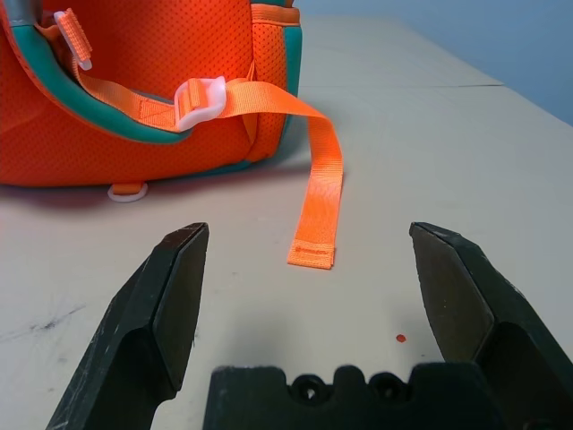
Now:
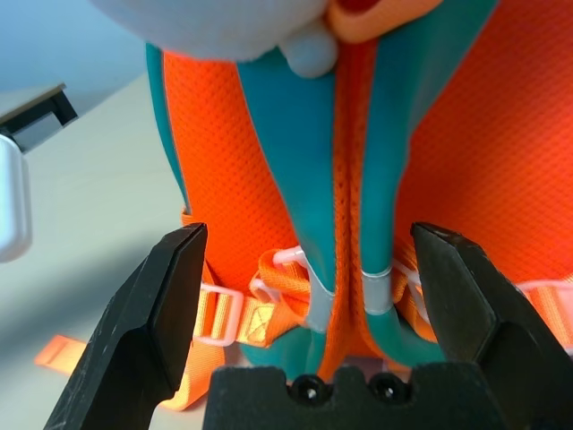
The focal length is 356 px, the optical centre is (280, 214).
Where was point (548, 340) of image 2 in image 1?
on the gripper
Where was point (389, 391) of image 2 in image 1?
on the gripper
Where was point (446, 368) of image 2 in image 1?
on the gripper
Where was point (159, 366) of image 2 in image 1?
on the gripper
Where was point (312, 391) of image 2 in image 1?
on the gripper
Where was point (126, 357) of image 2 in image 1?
on the gripper
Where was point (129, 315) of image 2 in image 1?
on the gripper
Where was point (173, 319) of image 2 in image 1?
on the gripper
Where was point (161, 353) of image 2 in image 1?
on the gripper
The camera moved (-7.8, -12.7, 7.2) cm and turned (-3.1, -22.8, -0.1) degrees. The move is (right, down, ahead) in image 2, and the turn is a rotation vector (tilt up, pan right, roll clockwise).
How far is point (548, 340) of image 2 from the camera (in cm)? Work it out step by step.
Same point in image 1: it moves with the camera, so can't triangulate
Estimated depth ≈ 6.9 cm
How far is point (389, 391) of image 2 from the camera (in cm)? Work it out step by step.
Same point in image 1: it moves with the camera, so can't triangulate
Estimated depth ≈ 6.1 cm
